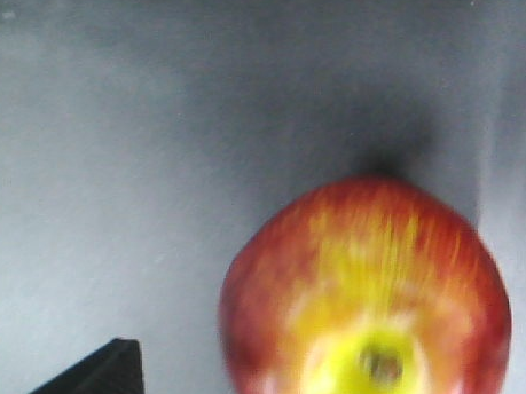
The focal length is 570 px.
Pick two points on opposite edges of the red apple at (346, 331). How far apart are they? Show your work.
Actual size ~ 7.1 cm
Edges: (231, 372), (500, 277)
Size in pixels = sqrt((500 - 231)**2 + (372 - 277)**2) = 285 px
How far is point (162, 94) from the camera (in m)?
0.200
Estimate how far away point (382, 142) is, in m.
0.196
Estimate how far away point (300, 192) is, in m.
0.205
